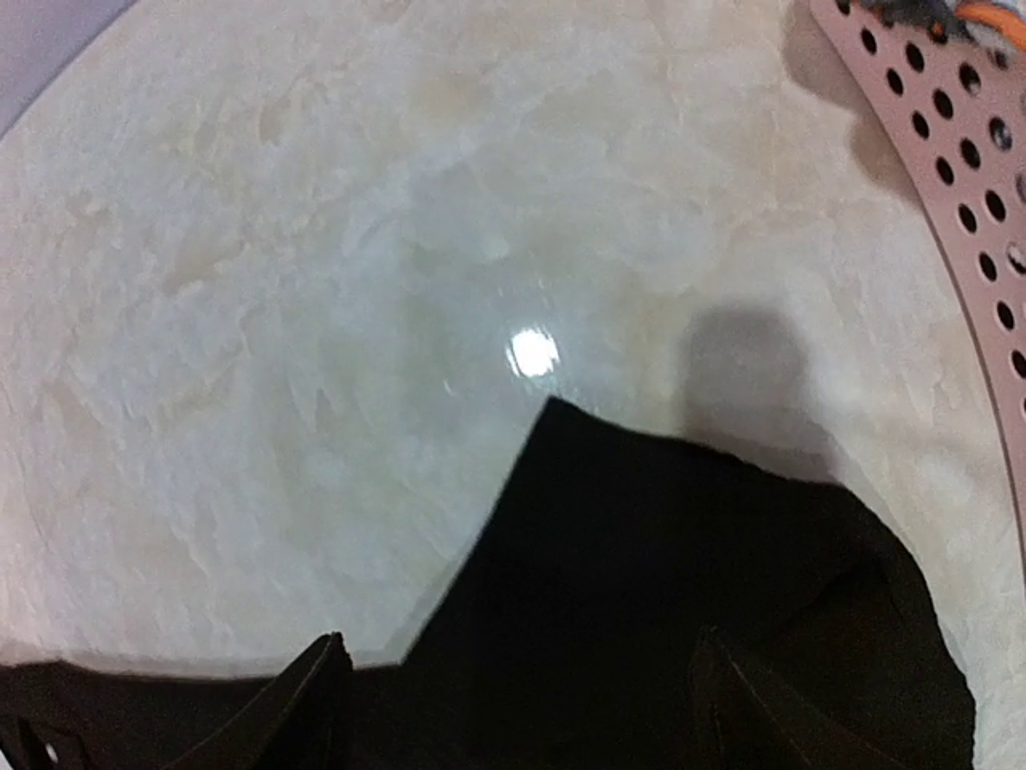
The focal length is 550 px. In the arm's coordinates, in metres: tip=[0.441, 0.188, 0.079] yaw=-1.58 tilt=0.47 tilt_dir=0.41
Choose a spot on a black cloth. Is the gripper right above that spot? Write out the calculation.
Black cloth: at (661, 602)
Going straight down, the gripper lands at: (566, 557)
Error right in the image ≈ 0.029 m
Error up in the image ≈ -0.015 m
Image right, in the arm's axes = (cos(yaw), sin(yaw)) = (cos(-1.58), sin(-1.58)) = (-0.009, -1.000)
Image up, in the arm's axes = (-sin(yaw), cos(yaw)) = (1.000, -0.009)
Move = error right × image right + error up × image up = 0.029 × (-0.009, -1.000) + (-0.015) × (1.000, -0.009) = (-0.015, -0.029) m
Target = tip + move = (0.441, 0.188) + (-0.015, -0.029) = (0.426, 0.159) m
Distance to move = √((-0.015)² + (-0.029)²) = 0.033 m
Lined up (within 0.02 m)? 0.033 ≥ 0.02, so no
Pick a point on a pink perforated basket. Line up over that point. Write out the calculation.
Pink perforated basket: at (949, 100)
Going straight down, the gripper lands at: (566, 557)
Error right in the image ≈ 0.113 m
Error up in the image ≈ 0.124 m
Image right, in the arm's axes = (cos(yaw), sin(yaw)) = (cos(-1.58), sin(-1.58)) = (-0.009, -1.000)
Image up, in the arm's axes = (-sin(yaw), cos(yaw)) = (1.000, -0.009)
Move = error right × image right + error up × image up = 0.113 × (-0.009, -1.000) + 0.124 × (1.000, -0.009) = (0.123, -0.114) m
Target = tip + move = (0.441, 0.188) + (0.123, -0.114) = (0.564, 0.074) m
Distance to move = √(0.123² + (-0.114)²) = 0.168 m
Lined up before moving (within 0.02 m)? 0.168 ≥ 0.02, so no
